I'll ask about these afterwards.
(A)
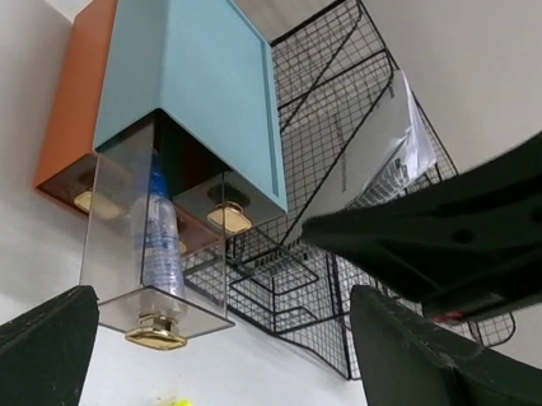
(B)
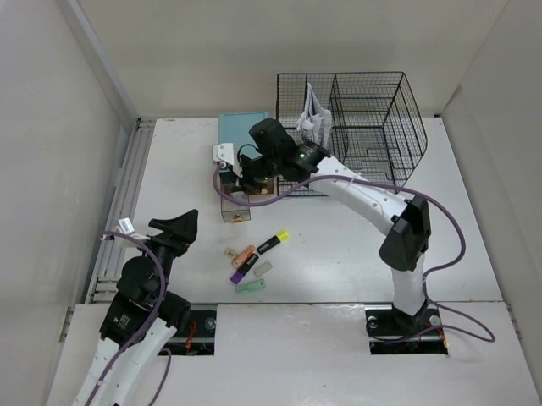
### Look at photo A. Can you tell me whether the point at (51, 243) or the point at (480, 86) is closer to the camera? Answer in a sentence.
Of the two, the point at (51, 243) and the point at (480, 86), the one nearest the camera is the point at (51, 243).

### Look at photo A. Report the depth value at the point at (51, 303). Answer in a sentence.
Seen from the camera, the point at (51, 303) lies at a depth of 11.9 cm.

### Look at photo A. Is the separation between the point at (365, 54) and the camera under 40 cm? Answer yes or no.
no

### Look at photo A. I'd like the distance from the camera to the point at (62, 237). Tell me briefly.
The point at (62, 237) is at a depth of 40.4 cm.

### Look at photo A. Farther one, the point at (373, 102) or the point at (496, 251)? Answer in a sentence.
Of the pair the point at (373, 102) and the point at (496, 251), the one farther out is the point at (373, 102).

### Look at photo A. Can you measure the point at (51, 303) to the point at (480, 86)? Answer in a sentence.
The 3D distance between the point at (51, 303) and the point at (480, 86) comes to 81.2 cm.

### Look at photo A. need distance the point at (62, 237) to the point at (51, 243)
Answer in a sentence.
Between the point at (62, 237) and the point at (51, 243), the distance is 1.4 cm.

